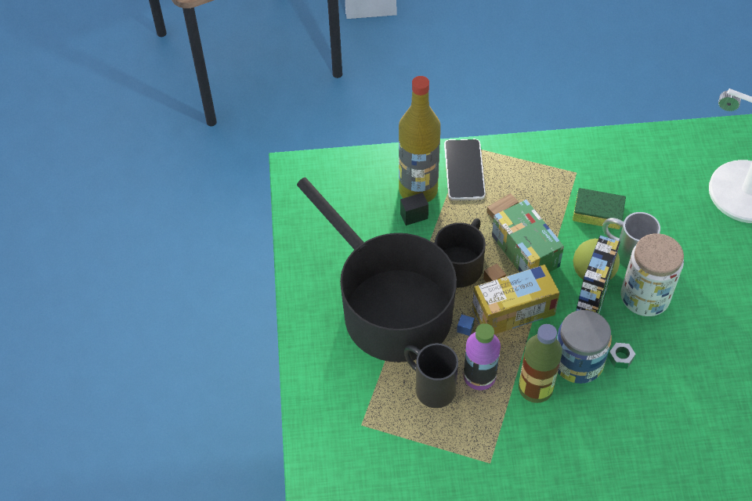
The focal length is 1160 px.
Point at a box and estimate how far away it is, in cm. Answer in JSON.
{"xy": [598, 275], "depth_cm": 190.5}
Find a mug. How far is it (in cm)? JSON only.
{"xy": [631, 232], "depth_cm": 214.0}
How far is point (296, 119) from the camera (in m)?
3.143
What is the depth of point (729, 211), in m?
2.182
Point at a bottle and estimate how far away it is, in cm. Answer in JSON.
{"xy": [482, 358], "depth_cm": 190.5}
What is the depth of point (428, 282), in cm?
211.5
